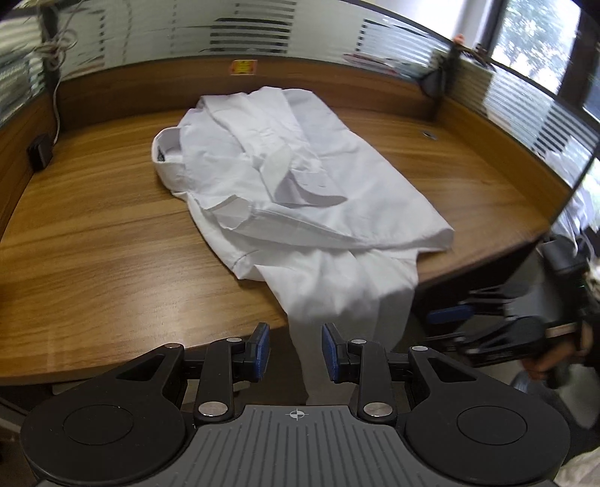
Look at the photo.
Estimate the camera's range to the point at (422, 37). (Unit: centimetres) 56.9 cm.
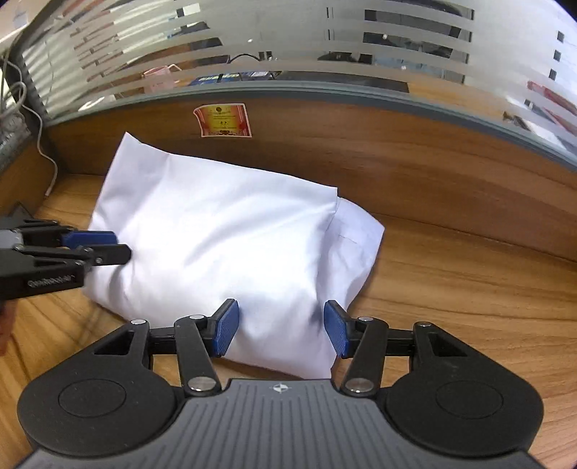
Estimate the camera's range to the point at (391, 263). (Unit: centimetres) 21.8 cm.
